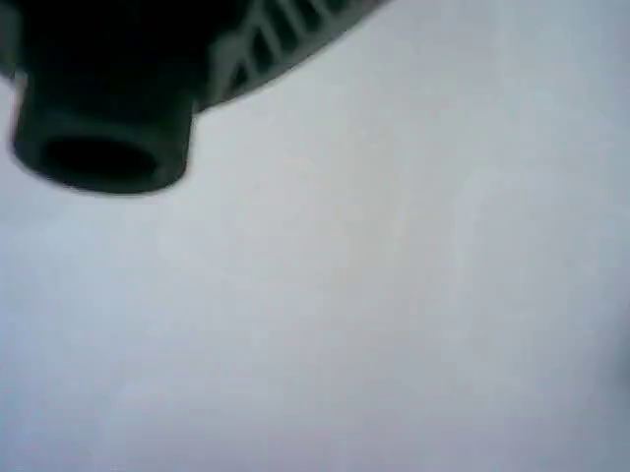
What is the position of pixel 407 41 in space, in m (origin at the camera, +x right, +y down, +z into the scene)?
(0.038, -0.092, 0.210)

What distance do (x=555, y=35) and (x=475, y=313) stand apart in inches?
5.60

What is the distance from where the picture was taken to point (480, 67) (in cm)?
21.3

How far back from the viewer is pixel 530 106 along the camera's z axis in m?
0.216

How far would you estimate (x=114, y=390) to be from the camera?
0.840 ft

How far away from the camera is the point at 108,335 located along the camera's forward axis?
0.248m

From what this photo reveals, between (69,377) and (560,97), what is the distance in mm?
302

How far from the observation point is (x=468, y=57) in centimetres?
21.2

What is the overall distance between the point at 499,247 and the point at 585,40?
0.347 ft

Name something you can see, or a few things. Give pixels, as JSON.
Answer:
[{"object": "sleeve", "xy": [99, 147]}]

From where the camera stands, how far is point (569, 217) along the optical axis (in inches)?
8.99

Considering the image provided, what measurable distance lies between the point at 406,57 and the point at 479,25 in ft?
0.122

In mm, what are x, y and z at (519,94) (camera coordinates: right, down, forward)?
(93, -69, 216)

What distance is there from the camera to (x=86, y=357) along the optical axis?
9.89 inches

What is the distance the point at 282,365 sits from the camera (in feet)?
0.820
